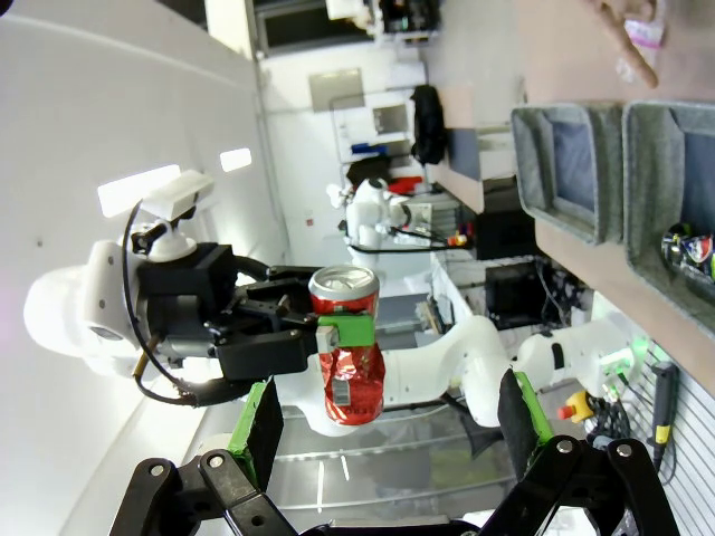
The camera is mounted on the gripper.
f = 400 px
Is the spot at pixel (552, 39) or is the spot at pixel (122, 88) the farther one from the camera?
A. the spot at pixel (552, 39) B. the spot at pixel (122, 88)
B.
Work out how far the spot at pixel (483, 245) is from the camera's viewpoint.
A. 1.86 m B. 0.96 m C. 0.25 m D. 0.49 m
A.
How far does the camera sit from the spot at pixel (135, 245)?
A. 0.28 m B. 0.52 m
A.
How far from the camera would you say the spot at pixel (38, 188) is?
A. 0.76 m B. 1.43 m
B.
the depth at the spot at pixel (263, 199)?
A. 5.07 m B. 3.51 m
A.
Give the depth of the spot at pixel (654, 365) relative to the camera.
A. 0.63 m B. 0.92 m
A.
